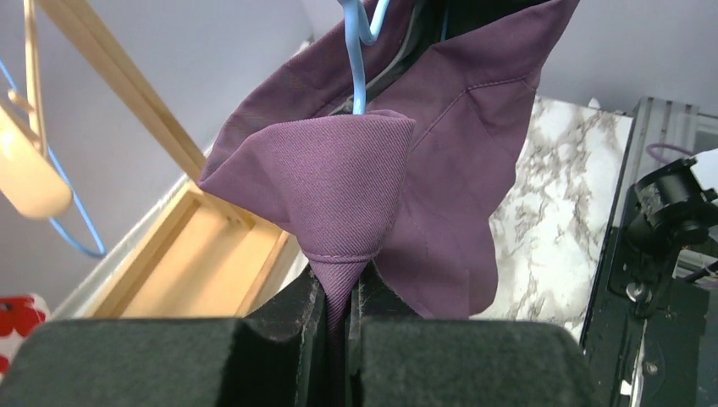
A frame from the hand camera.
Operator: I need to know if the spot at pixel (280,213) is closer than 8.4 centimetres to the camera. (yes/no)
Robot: no
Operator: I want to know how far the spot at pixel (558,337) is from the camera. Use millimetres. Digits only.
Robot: 33
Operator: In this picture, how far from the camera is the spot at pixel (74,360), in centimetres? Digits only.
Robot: 3.1
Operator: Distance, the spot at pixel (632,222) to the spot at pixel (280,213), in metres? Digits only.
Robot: 0.577
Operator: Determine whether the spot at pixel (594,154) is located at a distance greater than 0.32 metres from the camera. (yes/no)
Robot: yes
